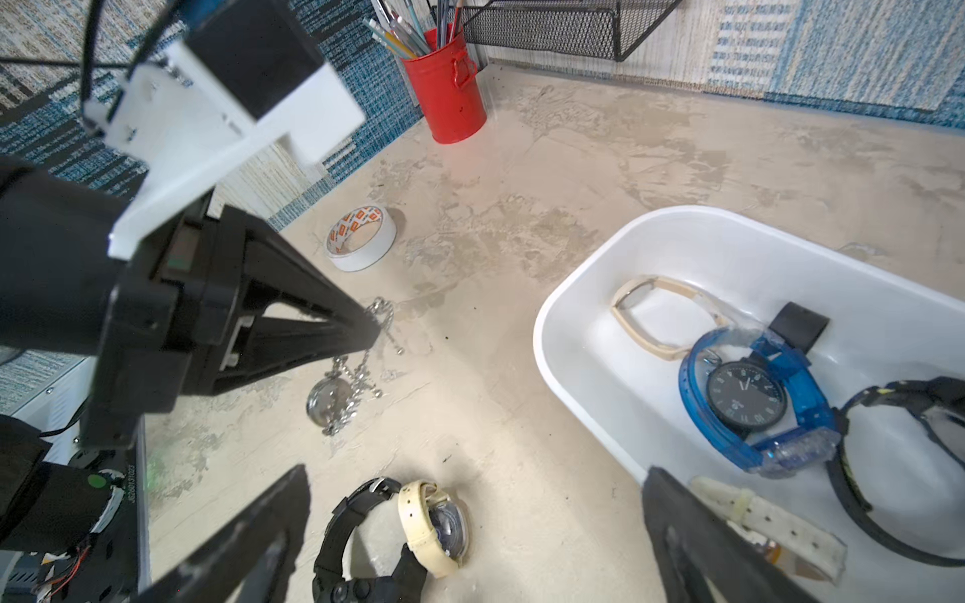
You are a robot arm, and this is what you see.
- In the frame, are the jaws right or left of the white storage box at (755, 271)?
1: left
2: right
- 1: left
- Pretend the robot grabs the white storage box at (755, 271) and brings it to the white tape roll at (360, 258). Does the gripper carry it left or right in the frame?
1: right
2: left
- 2: left
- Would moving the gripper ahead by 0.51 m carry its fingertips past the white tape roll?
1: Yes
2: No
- 1: Yes
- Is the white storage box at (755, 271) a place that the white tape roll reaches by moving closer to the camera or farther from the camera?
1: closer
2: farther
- 1: closer
